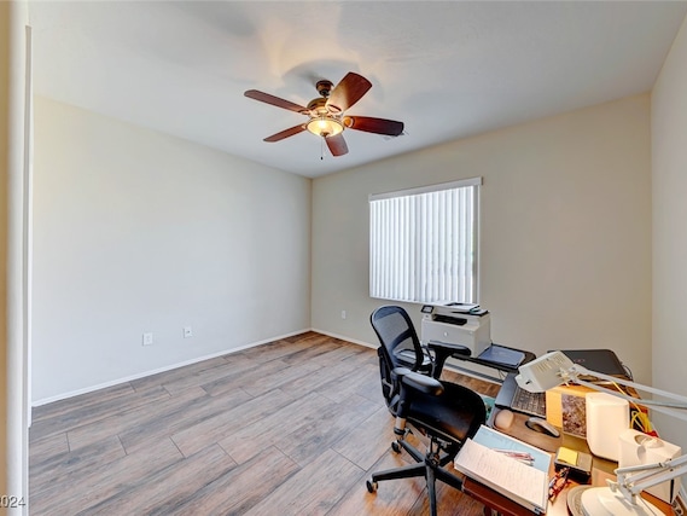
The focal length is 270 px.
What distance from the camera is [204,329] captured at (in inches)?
129

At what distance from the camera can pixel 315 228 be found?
446 cm

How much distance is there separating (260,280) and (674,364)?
3.84 meters

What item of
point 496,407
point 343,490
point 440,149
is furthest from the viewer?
point 440,149

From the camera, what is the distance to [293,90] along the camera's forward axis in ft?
6.85

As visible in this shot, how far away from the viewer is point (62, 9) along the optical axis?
142 centimetres

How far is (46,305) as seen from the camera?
2279 mm

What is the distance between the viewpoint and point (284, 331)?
163 inches

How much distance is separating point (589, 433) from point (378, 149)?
3019mm

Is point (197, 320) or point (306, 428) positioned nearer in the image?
point (306, 428)

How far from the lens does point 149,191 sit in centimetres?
283

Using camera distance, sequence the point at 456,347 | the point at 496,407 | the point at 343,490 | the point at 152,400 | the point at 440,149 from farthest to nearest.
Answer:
the point at 440,149 > the point at 152,400 > the point at 456,347 > the point at 343,490 > the point at 496,407

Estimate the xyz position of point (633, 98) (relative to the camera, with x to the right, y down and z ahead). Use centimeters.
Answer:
(224, -123, 211)

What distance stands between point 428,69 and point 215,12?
1319 mm

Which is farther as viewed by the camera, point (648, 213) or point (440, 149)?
point (440, 149)

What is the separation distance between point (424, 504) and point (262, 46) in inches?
108

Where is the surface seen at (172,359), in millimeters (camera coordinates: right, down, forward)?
(-1909, 1128, 3017)

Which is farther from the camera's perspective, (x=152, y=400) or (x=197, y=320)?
(x=197, y=320)

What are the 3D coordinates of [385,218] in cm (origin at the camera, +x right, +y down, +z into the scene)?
(57, -54, 367)

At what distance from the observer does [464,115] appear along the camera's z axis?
245cm

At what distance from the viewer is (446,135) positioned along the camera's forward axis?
113 inches

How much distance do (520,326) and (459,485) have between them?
174 centimetres

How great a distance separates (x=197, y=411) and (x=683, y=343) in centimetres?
327
